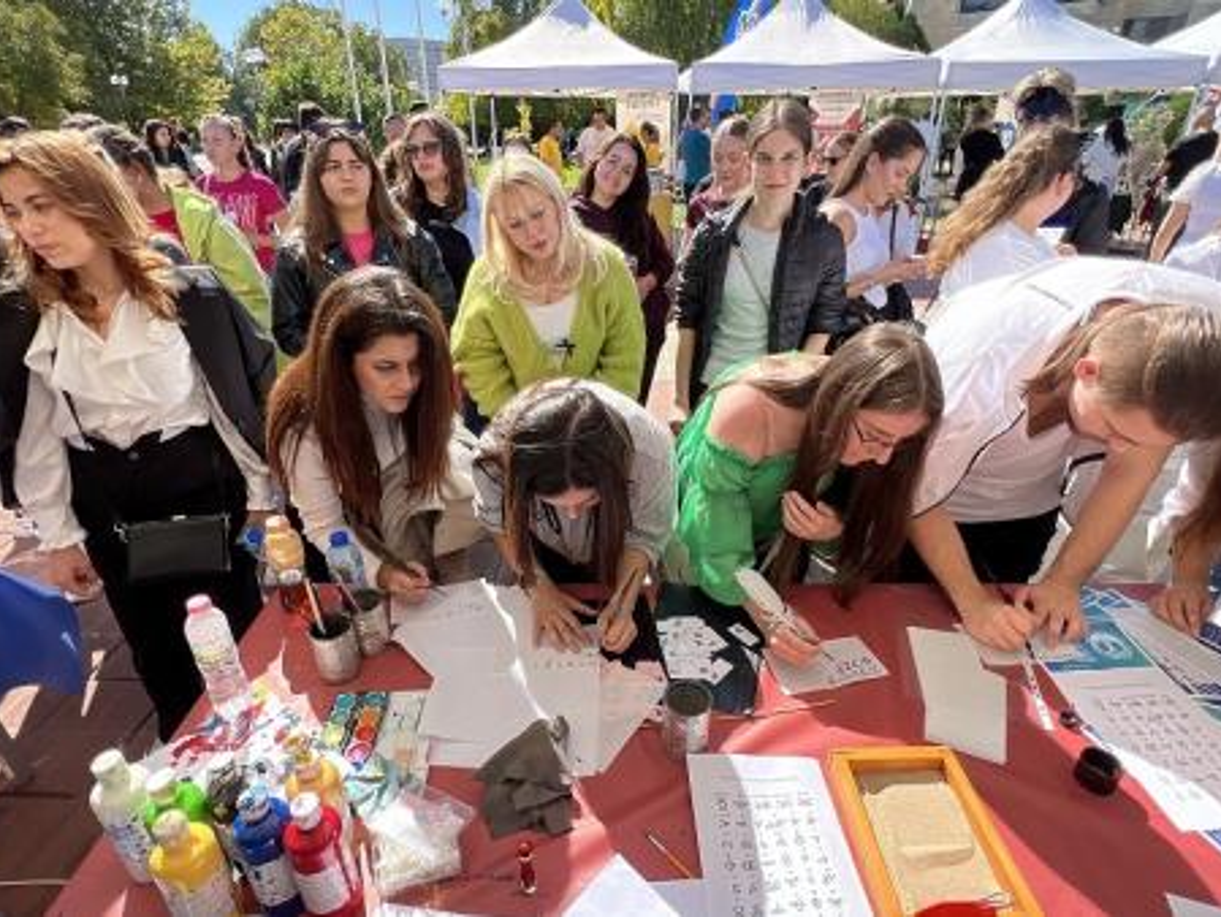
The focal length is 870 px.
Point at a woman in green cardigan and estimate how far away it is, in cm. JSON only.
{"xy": [804, 470], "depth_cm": 151.0}
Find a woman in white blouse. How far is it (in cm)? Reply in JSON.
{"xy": [118, 397], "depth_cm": 156.0}
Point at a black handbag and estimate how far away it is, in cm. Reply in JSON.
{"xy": [169, 538], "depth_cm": 161.8}
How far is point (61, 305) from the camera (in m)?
1.514
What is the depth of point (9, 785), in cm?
188.6
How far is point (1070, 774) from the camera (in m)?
1.240
